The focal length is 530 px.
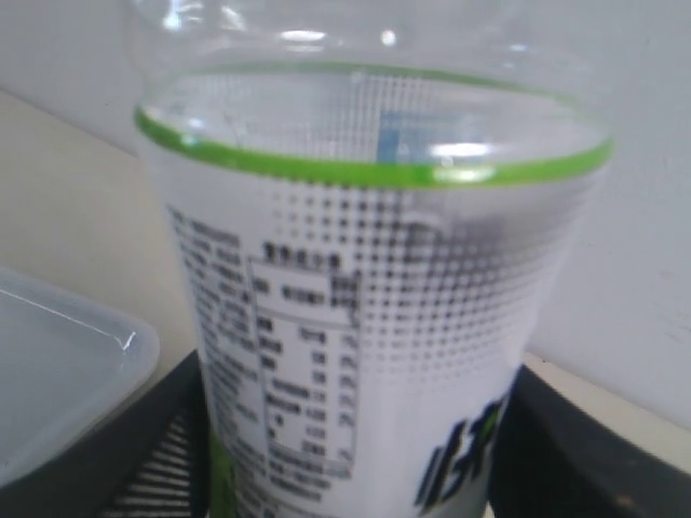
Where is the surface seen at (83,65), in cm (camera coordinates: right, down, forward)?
(-22.3, -14.7, 46.0)

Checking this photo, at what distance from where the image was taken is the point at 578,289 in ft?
0.858

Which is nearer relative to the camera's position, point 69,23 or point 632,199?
point 632,199

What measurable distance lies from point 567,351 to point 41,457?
0.777ft

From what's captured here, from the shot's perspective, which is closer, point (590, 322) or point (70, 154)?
point (590, 322)

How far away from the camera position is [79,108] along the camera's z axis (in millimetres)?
490

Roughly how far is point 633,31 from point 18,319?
0.285m

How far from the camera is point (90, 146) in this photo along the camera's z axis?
45.3 cm

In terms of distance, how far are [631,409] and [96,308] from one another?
0.252 meters

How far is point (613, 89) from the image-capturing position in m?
0.223

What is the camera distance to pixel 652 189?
0.225 metres

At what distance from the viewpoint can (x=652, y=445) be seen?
0.230 m

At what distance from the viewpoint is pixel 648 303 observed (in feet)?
0.793

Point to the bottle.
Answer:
(378, 325)

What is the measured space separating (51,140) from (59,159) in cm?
4.6

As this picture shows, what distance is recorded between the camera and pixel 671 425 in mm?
242

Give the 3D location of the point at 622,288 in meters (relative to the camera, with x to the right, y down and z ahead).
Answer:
(0.128, 0.024, 0.247)

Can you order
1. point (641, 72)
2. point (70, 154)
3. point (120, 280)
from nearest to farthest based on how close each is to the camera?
point (641, 72) → point (120, 280) → point (70, 154)
